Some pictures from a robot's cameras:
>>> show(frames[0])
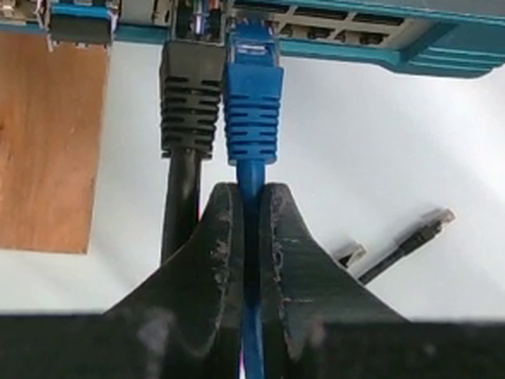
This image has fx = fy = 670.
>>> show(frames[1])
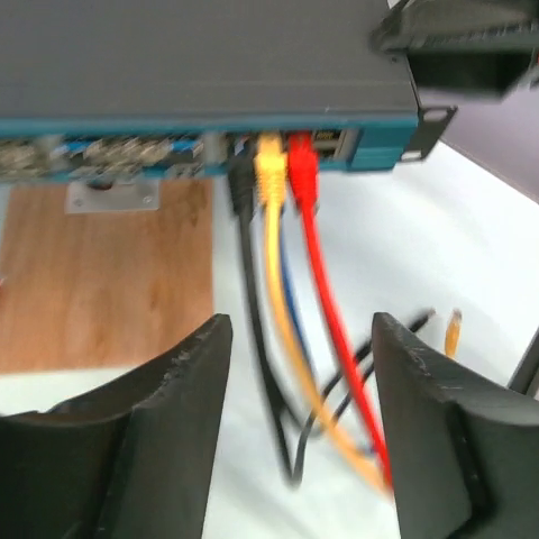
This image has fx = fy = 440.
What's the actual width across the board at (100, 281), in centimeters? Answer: 20.8
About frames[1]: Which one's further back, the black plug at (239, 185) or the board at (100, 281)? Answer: board
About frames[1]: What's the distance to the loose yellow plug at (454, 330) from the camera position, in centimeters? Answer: 47.5
